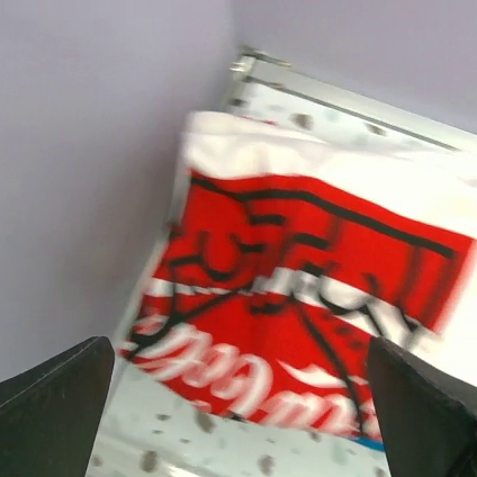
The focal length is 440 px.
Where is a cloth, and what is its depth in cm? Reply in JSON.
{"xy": [312, 246], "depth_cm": 28.6}
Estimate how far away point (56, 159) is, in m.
0.254
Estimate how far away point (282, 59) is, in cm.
44.9
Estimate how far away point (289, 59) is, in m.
0.445
